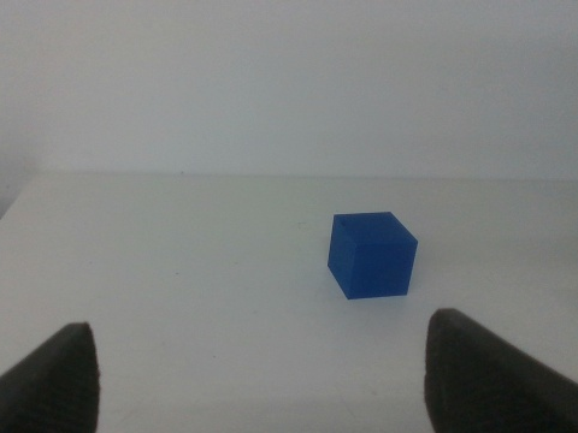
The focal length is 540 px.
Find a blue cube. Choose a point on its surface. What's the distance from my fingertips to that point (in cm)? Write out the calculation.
Where the fingertips would meet: at (267, 358), depth ≈ 11.9 cm
Blue cube: at (372, 254), depth ≈ 42.2 cm
Forward = object depth - fingertip depth = 42.2 - 11.9 = 30.3 cm
Right of the fingertips ≈ 9.2 cm
Down from the fingertips ≈ -0.2 cm
Straight-line distance = √(forward² + right² + down²) = √(30.3² + 9.2² + (-0.2)²) = 31.7 cm
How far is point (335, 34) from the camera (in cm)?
59.5
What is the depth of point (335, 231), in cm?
46.0
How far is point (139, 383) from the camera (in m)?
0.357
